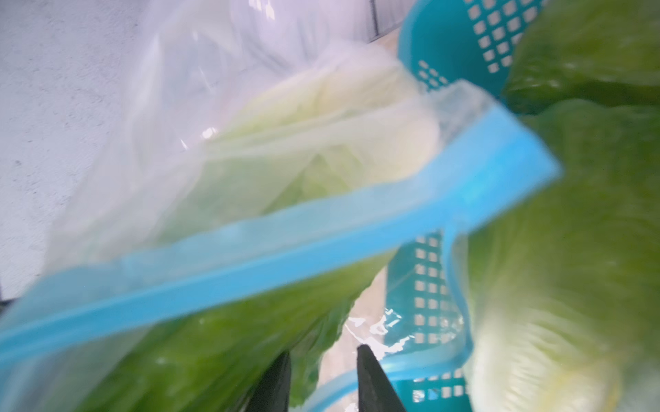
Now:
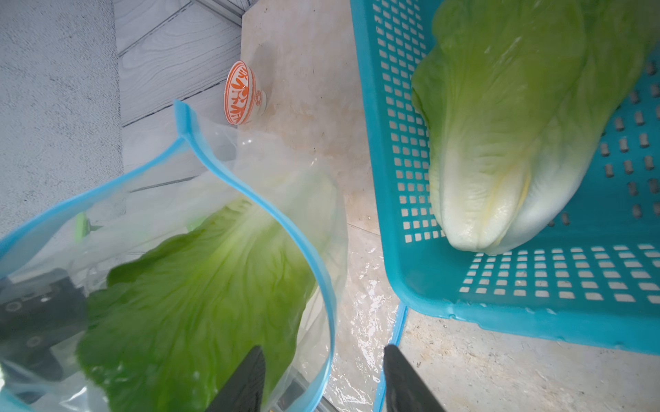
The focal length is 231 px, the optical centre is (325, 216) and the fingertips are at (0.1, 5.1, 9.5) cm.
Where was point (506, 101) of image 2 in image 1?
[585, 268]
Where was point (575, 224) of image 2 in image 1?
out of view
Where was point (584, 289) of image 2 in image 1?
out of view
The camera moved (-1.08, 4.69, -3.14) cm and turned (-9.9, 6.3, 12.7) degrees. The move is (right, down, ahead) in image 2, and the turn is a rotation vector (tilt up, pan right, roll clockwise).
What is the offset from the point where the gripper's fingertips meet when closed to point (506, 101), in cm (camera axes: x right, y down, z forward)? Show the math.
In image 1: (585, 268)
Lens distortion: small, but non-square pixels can throw off triangulation
Estimated depth: about 14.7 cm
Right of the camera: about 11.5 cm
Down from the camera: about -6.9 cm
From the fingertips = (right, down, depth) - fingertips = (11.5, -6.9, 14.7) - (0.1, 5.1, 9.5) = (11.4, -12.0, 5.2) cm
If I closed now, would that point be between the fingertips? no
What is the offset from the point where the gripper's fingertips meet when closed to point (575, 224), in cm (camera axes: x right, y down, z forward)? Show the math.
In image 1: out of view, so can't triangulate
Estimated depth: about 18.2 cm
Right of the camera: about 19.8 cm
Down from the camera: about 0.5 cm
From the fingertips = (right, down, depth) - fingertips = (19.8, 0.5, 18.2) - (0.1, 5.1, 9.5) = (19.7, -4.6, 8.7) cm
If I closed now, would that point be between the fingertips? no
